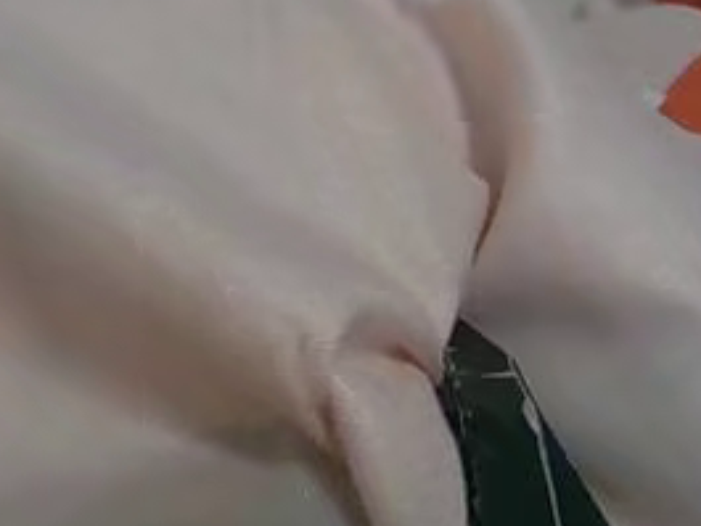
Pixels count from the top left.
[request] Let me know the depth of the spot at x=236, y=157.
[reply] 3.9 inches.
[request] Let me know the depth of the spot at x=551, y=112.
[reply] 4.2 inches.
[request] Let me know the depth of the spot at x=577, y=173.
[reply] 4.1 inches.
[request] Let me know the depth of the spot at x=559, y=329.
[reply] 4.0 inches.
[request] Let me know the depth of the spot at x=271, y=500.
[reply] 3.4 inches.
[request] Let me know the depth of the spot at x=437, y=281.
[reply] 3.8 inches.
